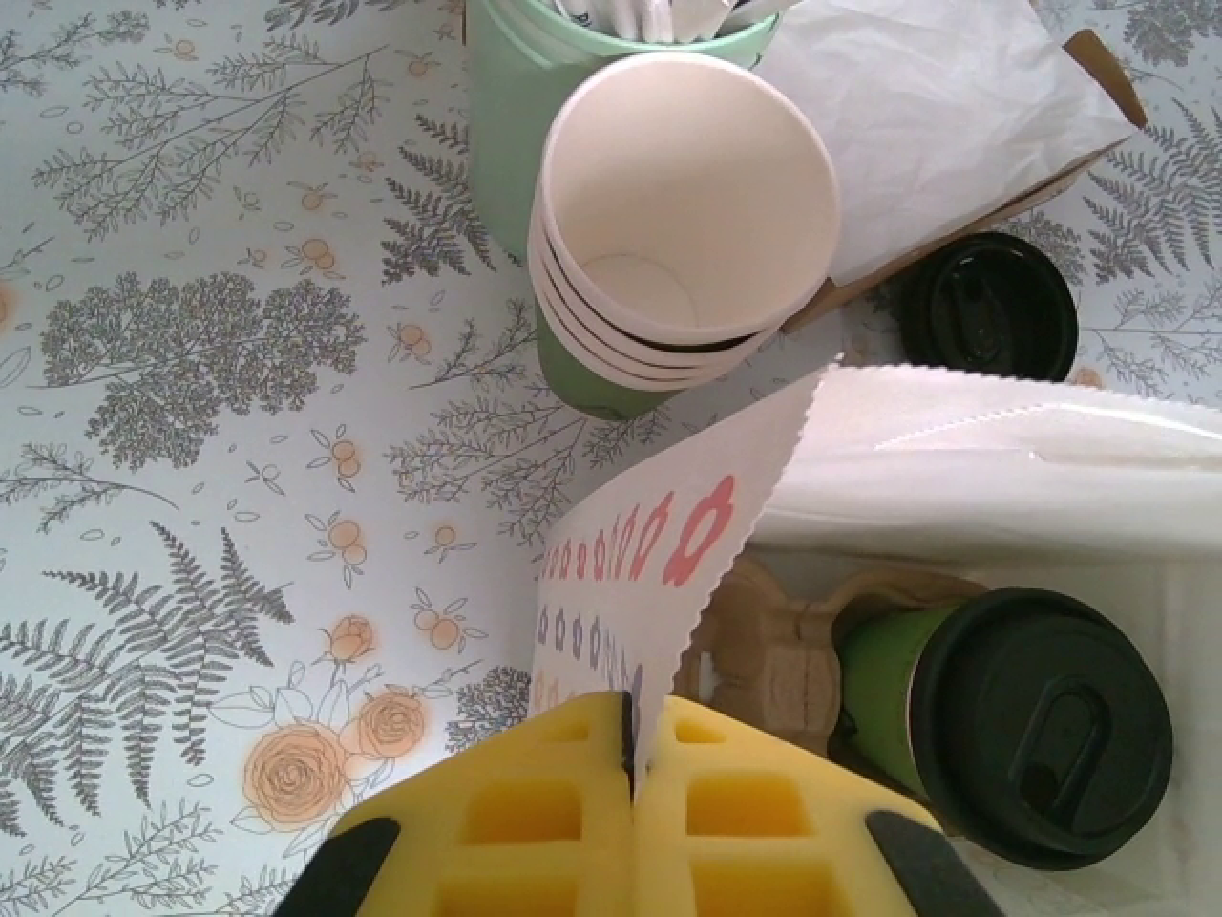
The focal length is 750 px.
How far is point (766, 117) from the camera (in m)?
0.223
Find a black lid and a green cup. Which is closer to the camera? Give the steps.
Black lid: pixel (1041, 721), depth ≈ 19.9 cm
Green cup: pixel (531, 56), depth ≈ 23.0 cm
Comparison: 19.9 < 23.0
Closer: black lid
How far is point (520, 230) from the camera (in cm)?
33.4
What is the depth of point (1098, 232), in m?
0.429
